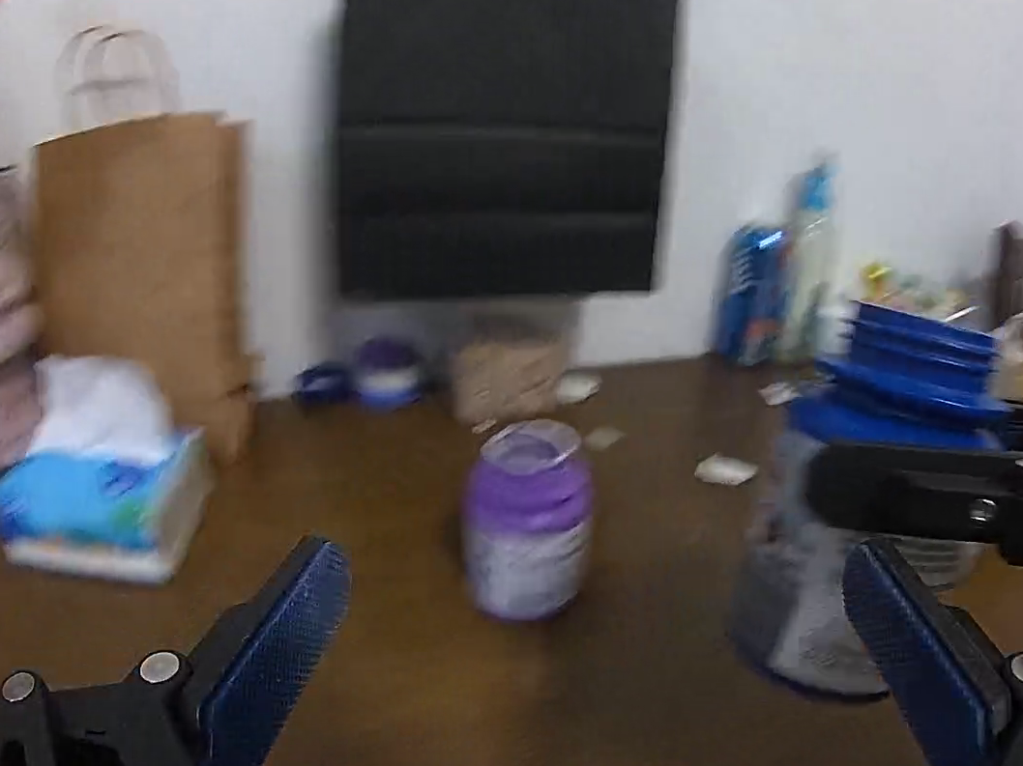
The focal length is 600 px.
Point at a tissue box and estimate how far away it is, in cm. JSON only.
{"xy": [101, 500], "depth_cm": 24.8}
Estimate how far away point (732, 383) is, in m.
0.647
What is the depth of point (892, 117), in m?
0.695
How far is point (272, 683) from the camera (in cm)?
7.3
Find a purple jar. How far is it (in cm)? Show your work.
Location: (528, 529)
Endpoints: (462, 520), (592, 520)
Size in the image = 592 − 462 = 130 px
True size ≈ 6.7 cm
Depth = focal length × true size / size in the image = 600 × 6.7 / 130 = 30.9 cm
